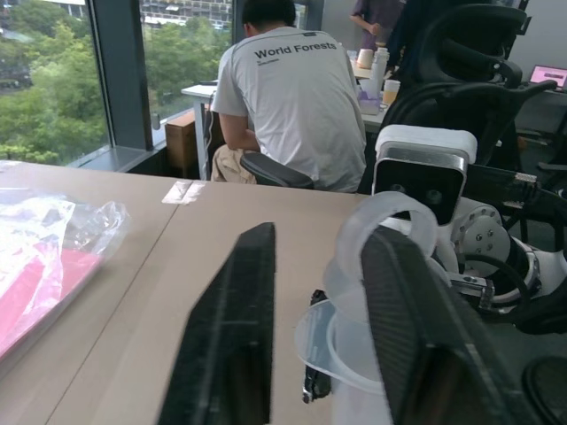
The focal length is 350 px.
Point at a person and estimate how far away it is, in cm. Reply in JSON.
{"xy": [292, 98], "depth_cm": 97.9}
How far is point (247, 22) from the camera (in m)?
1.067
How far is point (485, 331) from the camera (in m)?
0.062
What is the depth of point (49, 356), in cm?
32.3
